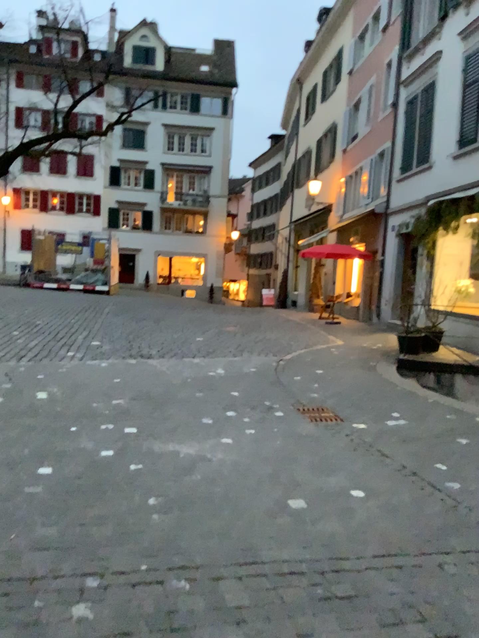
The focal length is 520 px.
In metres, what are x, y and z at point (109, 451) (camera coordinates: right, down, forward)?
(-0.94, 1.02, 3.83)

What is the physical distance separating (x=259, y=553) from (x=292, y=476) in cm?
113

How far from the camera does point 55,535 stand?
256cm

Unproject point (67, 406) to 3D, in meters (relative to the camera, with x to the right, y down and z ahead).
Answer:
(-1.57, 0.87, 4.82)

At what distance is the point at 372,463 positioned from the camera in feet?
13.2

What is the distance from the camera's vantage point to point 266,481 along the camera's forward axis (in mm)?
3523

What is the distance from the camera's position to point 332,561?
2.55m

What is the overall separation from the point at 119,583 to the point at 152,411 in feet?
9.12

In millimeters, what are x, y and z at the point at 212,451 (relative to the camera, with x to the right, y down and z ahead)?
(-205, 1077, 4051)

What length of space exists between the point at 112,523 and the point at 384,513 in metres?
1.59

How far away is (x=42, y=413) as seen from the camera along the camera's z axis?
4.54 metres

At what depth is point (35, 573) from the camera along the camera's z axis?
2240 mm

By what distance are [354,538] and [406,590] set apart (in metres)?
0.47

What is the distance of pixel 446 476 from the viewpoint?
385 centimetres

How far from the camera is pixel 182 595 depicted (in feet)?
7.11

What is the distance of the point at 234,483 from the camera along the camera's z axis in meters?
3.43
